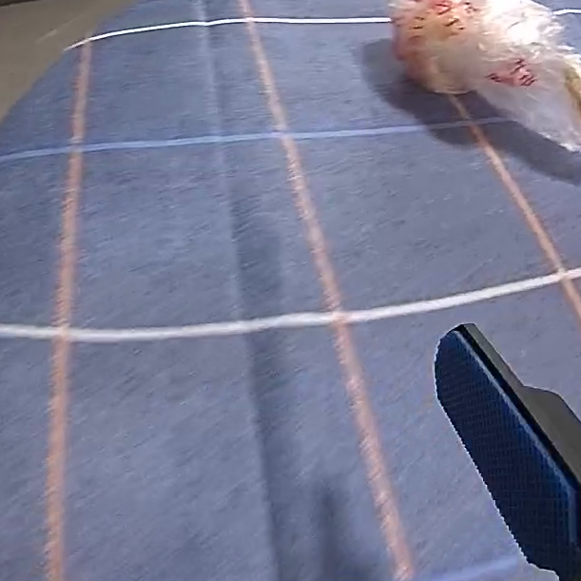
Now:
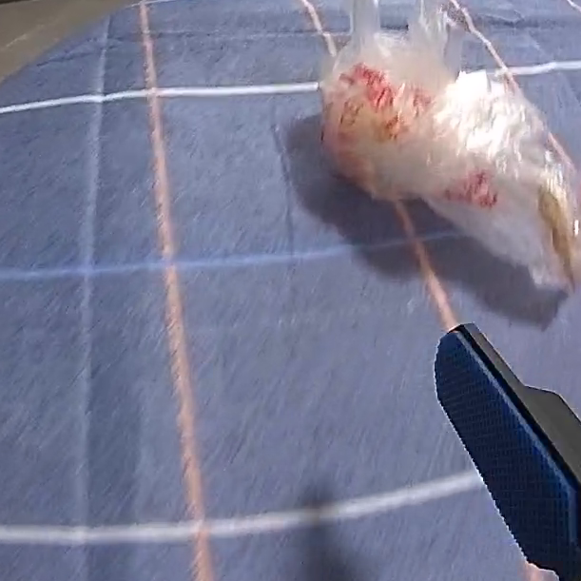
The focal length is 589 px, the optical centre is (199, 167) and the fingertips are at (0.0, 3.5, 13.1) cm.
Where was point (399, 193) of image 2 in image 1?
[455, 88]
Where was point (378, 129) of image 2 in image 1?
[441, 29]
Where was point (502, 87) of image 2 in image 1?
[531, 3]
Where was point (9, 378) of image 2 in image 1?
[164, 215]
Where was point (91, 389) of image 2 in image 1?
[234, 220]
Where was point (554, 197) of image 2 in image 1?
[576, 74]
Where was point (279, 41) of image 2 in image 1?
out of view
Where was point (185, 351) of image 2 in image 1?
[307, 191]
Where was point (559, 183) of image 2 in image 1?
[579, 65]
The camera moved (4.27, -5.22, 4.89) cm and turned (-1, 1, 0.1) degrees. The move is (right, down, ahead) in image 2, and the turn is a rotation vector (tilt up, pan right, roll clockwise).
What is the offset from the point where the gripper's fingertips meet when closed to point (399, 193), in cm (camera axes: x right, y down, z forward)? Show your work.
Match in image 1: (455, 88)
Lens distortion: too large to triangulate
Estimated depth: about 20.4 cm
Right of the camera: about 7.2 cm
Down from the camera: about 0.9 cm
Offset = (right, down, depth) - fingertips = (7.2, 0.9, 20.4) - (0.0, 3.5, 13.1) = (7.2, -2.6, 7.3) cm
Is that point where the fingertips would close? no
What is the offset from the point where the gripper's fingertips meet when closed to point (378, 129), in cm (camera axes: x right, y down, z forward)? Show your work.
Match in image 1: (441, 29)
Lens distortion: too large to triangulate
Estimated depth: about 19.3 cm
Right of the camera: about 6.1 cm
Down from the camera: about -1.3 cm
Offset = (right, down, depth) - fingertips = (6.1, -1.3, 19.3) - (0.0, 3.5, 13.1) = (6.1, -4.8, 6.2) cm
Is that point where the fingertips would close? no
